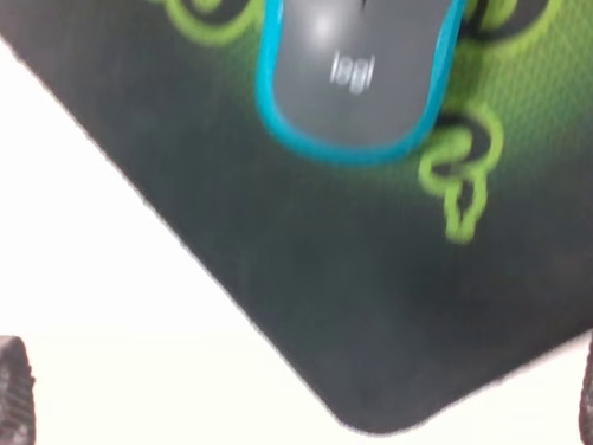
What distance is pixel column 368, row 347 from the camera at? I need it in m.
From the lens, pixel column 368, row 347 is about 0.259 metres away.

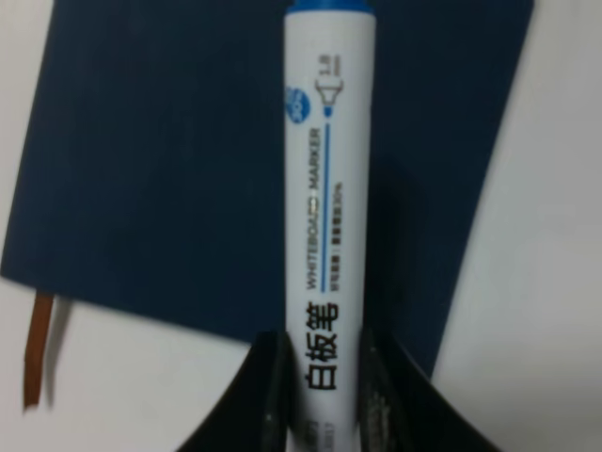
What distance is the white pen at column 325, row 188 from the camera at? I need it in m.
From the lens, the white pen at column 325, row 188 is about 0.099 metres away.

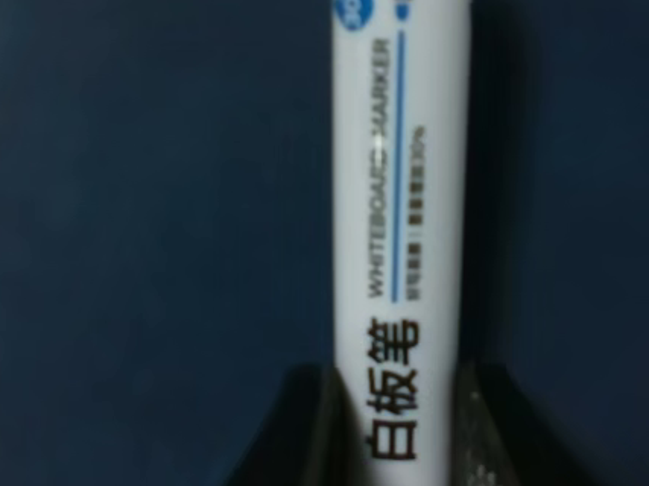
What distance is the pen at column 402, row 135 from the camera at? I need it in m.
From the lens, the pen at column 402, row 135 is about 0.098 metres away.

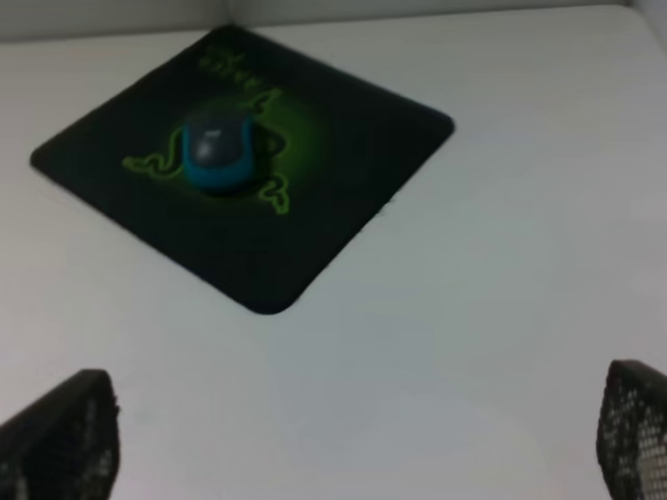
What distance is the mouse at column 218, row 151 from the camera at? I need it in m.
From the lens, the mouse at column 218, row 151 is about 0.491 metres away.

